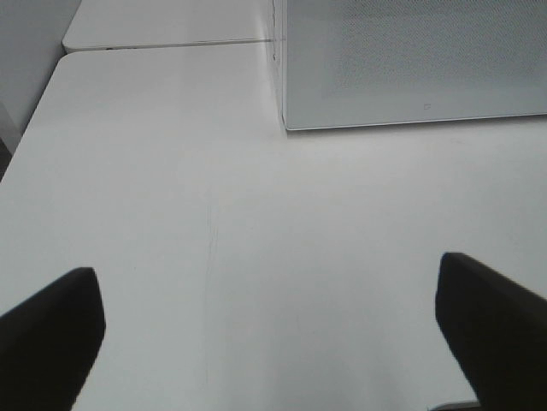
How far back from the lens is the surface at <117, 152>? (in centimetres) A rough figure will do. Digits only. 54
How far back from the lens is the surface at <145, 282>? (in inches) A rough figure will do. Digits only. 17
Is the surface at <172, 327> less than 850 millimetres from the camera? Yep.
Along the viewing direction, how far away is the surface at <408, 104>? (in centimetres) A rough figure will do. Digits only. 52
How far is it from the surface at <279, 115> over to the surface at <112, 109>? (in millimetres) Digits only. 239
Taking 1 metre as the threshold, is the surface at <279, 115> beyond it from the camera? Nope.
